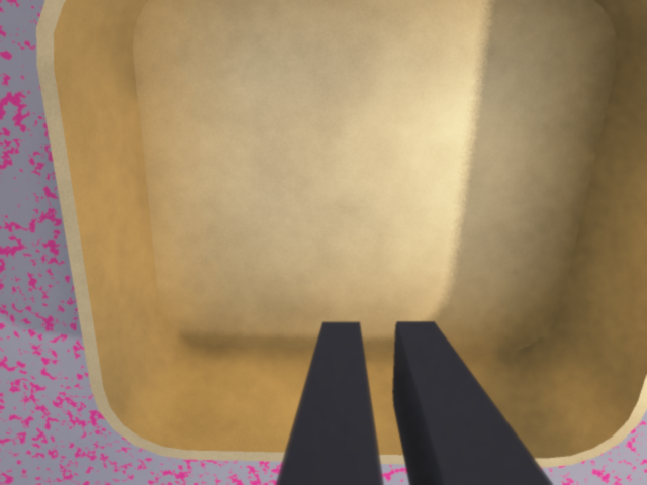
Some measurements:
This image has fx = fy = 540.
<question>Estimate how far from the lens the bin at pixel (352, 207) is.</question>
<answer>Roughly 28.7 centimetres.</answer>
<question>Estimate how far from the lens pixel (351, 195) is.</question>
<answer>Roughly 28.5 centimetres.</answer>
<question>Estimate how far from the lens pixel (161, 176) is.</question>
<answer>Roughly 28.0 centimetres.</answer>
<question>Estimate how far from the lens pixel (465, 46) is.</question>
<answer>Roughly 25.6 centimetres.</answer>
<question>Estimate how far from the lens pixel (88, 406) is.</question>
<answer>Roughly 34.2 centimetres.</answer>
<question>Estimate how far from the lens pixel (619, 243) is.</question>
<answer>Roughly 25.3 centimetres.</answer>
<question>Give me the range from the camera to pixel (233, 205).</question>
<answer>Roughly 28.7 centimetres.</answer>
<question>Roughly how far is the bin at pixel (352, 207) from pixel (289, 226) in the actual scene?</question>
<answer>Roughly 3.5 centimetres.</answer>
